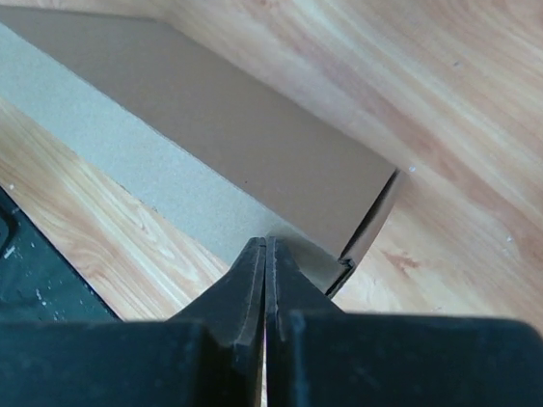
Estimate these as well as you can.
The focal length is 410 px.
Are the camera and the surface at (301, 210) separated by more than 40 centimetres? no
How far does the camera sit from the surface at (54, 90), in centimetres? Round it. 17 centimetres
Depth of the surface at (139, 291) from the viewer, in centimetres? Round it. 34 centimetres
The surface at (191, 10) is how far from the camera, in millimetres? 284 millimetres
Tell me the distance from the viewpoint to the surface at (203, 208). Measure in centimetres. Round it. 16 centimetres
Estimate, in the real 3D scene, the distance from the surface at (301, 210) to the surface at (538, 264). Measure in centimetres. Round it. 17 centimetres
